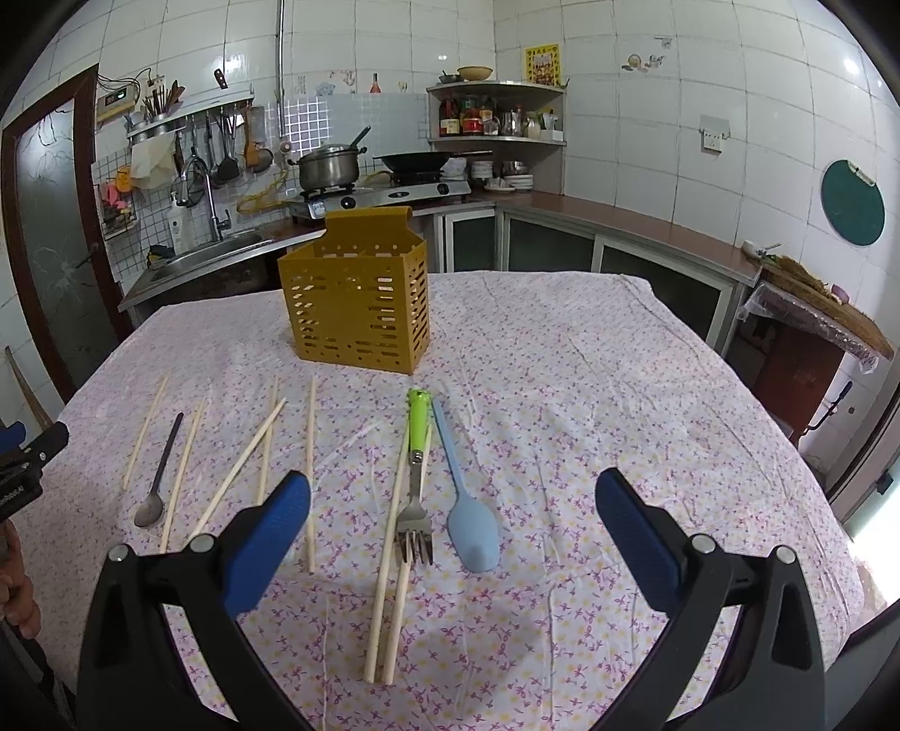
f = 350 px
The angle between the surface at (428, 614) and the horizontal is 0°.
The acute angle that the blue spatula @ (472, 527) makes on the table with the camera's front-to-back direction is 18°.
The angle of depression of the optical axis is 35°.
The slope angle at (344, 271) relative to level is 89°.
